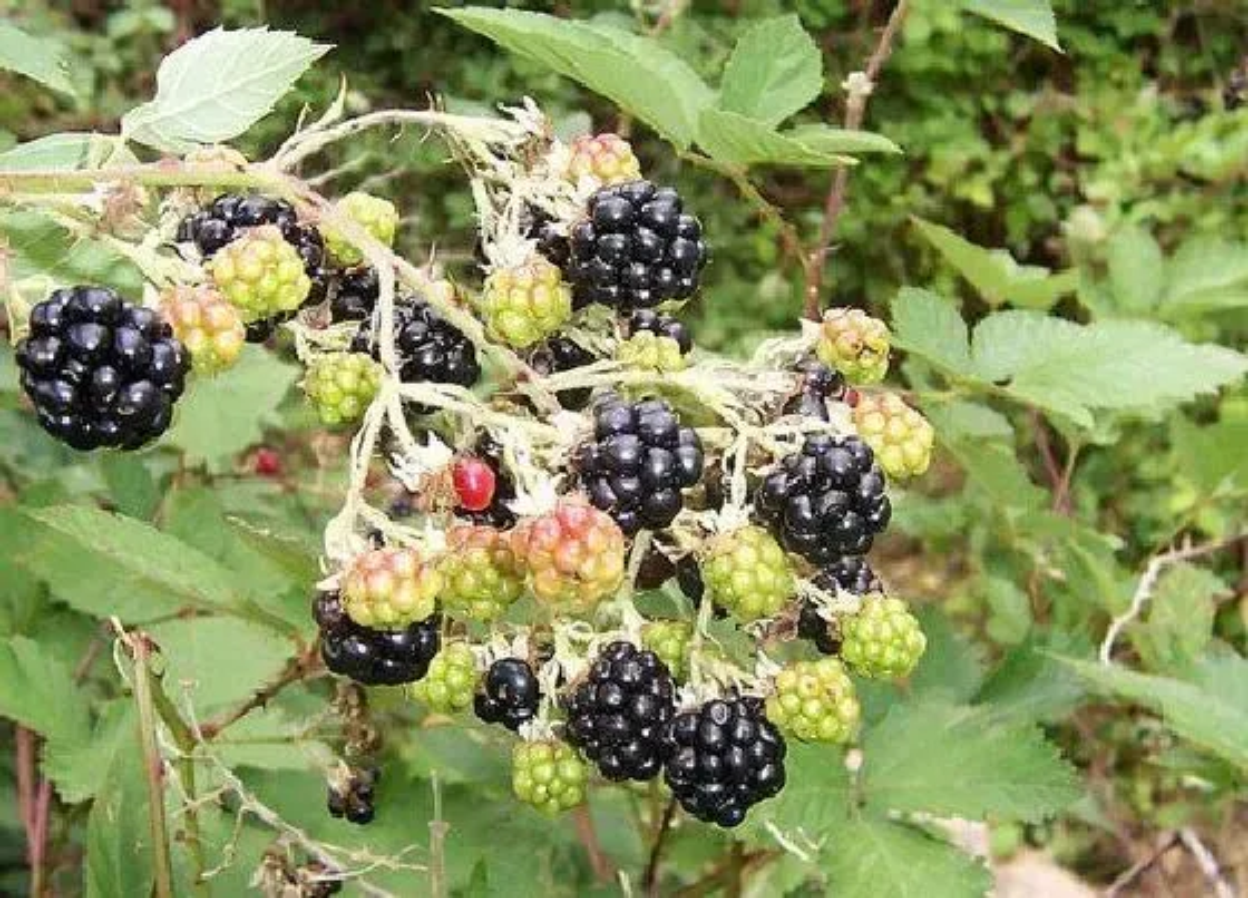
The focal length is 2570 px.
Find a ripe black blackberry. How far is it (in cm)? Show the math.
Pixel: (101, 368)
Opposite edges: (32, 315), (168, 422)
Size in the image = √((168 - 32)² + (422 - 315)²) = 173 px
True size ≈ 2.1 cm
Depth = focal length × true size / size in the image = 2570 × 2.1 / 173 = 31.2 cm
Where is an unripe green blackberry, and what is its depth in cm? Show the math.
Pixel: (261, 275)
Opposite edges: (219, 250), (304, 299)
Size in the image = √((304 - 219)² + (299 - 250)²) = 98 px
True size ≈ 1.3 cm
Depth = focal length × true size / size in the image = 2570 × 1.3 / 98 = 34.1 cm
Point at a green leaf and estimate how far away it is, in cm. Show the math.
Pixel: (602, 65)
Opposite edges: (440, 10), (705, 108)
Size in the image = √((705 - 440)² + (108 - 10)²) = 283 px
True size ≈ 4.3 cm
Depth = focal length × true size / size in the image = 2570 × 4.3 / 283 = 39.0 cm
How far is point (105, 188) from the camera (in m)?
0.328
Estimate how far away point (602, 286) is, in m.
0.349
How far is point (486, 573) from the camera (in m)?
0.334
